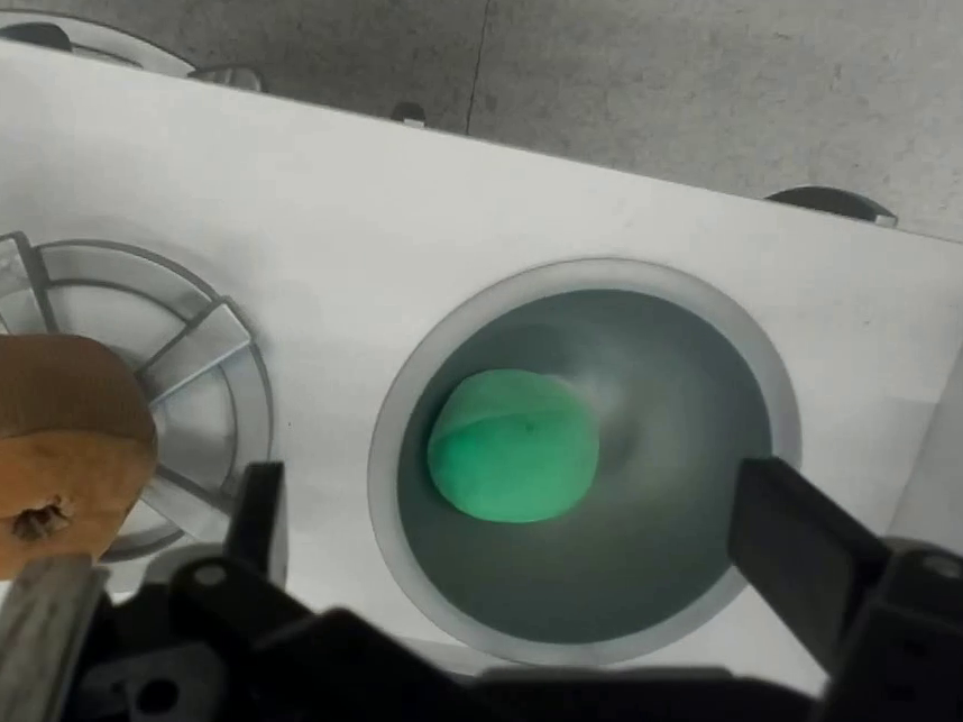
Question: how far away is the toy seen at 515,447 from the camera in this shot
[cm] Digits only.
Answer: 30.4

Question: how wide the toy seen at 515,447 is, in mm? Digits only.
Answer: 66

